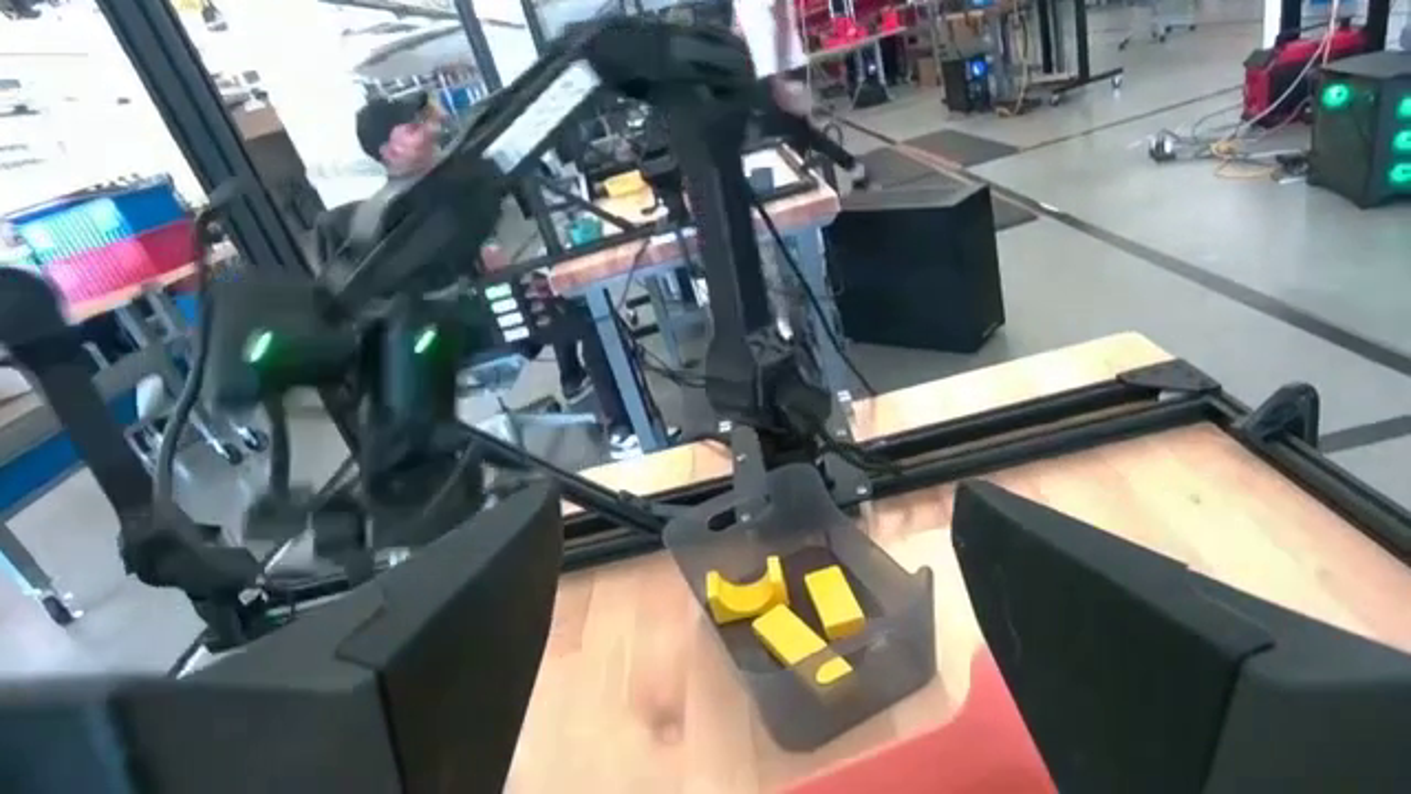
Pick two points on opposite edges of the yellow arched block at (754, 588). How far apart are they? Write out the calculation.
Physical span: about 6.0 cm
Opposite edges: (709, 600), (783, 581)
Apparent span = sqrt((783 - 709)^2 + (600 - 581)^2) = 76 px
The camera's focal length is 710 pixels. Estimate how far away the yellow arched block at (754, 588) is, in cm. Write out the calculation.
Distance = focal length * physical span / apparent span = 710 * 6.0 / 76 = 56.1 cm
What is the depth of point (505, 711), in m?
0.082
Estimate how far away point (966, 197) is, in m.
2.383
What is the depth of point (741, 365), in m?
0.587
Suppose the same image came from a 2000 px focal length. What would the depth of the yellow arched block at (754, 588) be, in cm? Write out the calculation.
Distance = focal length * physical span / apparent span = 2000 * 6.0 / 76 = 157.9 cm
